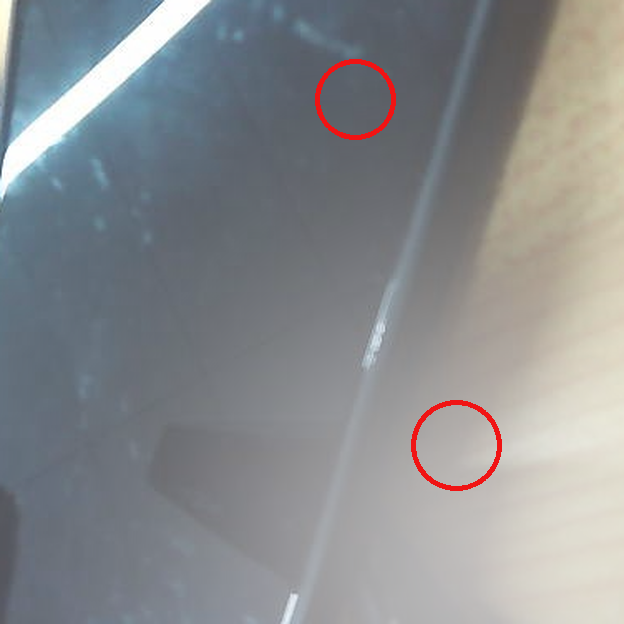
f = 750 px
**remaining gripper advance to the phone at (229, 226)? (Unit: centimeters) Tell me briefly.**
I'd say 1.0 centimetres.

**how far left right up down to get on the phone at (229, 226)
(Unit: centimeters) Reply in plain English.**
0.6 centimetres to the right and 3.7 centimetres up, then it's aligned.

